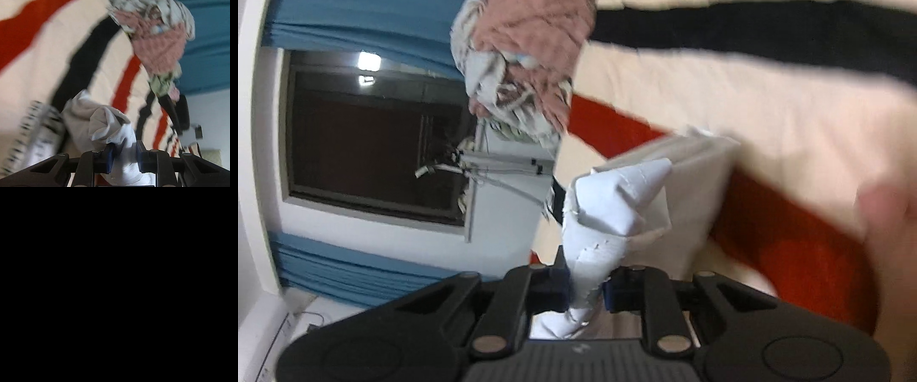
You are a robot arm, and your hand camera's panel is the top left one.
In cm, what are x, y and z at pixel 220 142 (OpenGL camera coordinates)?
(124.5, -55.1, -140.9)

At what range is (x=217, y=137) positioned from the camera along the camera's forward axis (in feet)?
4.795

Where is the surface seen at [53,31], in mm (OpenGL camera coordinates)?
(-137, 139, -298)

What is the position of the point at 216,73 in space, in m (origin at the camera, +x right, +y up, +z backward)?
(1.394, 0.316, -1.758)

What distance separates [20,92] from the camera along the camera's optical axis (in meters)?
0.209

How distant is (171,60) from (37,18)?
1195mm

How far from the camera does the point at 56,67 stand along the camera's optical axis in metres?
0.290

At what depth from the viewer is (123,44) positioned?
0.593 metres

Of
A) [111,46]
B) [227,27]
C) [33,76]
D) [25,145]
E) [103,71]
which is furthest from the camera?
[227,27]

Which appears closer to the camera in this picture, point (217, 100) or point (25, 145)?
point (25, 145)

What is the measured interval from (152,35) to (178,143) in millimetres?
924

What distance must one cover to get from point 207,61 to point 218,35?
415mm

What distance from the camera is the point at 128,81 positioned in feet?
1.961

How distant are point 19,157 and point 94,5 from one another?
19.19 inches

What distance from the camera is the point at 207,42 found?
1.521m

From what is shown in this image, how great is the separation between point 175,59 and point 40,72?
125.4 cm

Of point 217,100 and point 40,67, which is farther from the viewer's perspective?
point 217,100

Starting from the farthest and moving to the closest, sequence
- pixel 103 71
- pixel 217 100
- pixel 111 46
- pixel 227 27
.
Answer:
pixel 217 100, pixel 227 27, pixel 111 46, pixel 103 71

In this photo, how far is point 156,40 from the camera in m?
1.084

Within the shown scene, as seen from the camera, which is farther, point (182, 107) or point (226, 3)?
point (182, 107)

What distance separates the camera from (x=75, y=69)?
1.121 feet

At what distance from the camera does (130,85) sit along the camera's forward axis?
0.607 meters

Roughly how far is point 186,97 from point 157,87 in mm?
985
